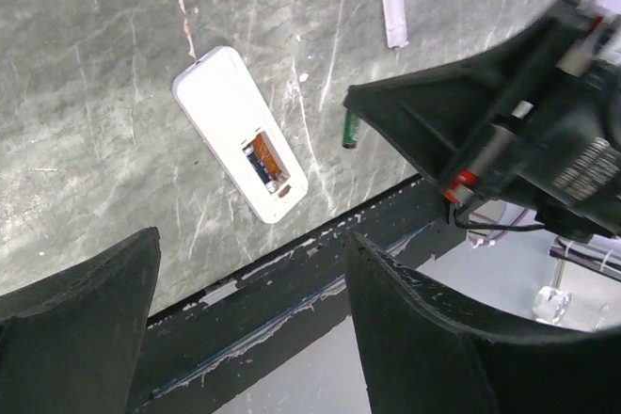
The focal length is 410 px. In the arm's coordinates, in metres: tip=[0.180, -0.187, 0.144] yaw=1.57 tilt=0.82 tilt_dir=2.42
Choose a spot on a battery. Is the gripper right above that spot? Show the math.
Battery: pixel (263, 174)
Spot straight below the gripper: (132, 164)
Gap right in the image ≈ 0.085 m
Gap up in the image ≈ -0.014 m
Image right, in the arm's axes = (cos(yaw), sin(yaw)) = (cos(1.57), sin(1.57)) = (0.001, 1.000)
Image up, in the arm's axes = (-sin(yaw), cos(yaw)) = (-1.000, 0.001)
Move = gap right × image right + gap up × image up = 0.085 × (0.001, 1.000) + (-0.014) × (-1.000, 0.001) = (0.014, 0.085) m
Target = tip + move = (0.180, -0.187) + (0.014, 0.085) = (0.194, -0.102) m
Length of the move = √(0.014² + 0.085²) = 0.086 m
Lined up (within 0.02 m)? 0.086 ≥ 0.02, so no
